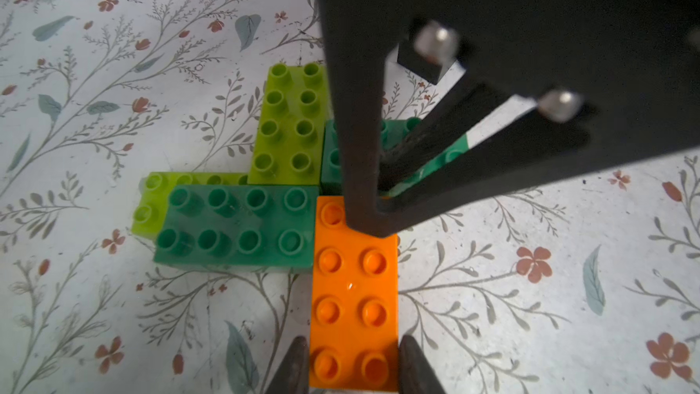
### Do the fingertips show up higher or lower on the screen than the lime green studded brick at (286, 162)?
lower

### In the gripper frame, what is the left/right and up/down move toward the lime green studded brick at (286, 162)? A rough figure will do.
left 0.03 meters / up 0.05 meters

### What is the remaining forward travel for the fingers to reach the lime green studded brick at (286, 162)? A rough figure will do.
0.04 meters

